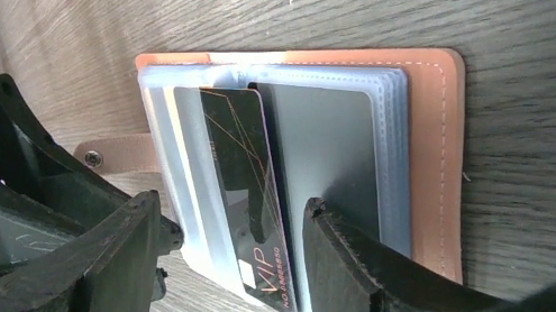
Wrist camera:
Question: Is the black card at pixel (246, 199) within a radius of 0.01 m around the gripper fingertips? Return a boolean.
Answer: false

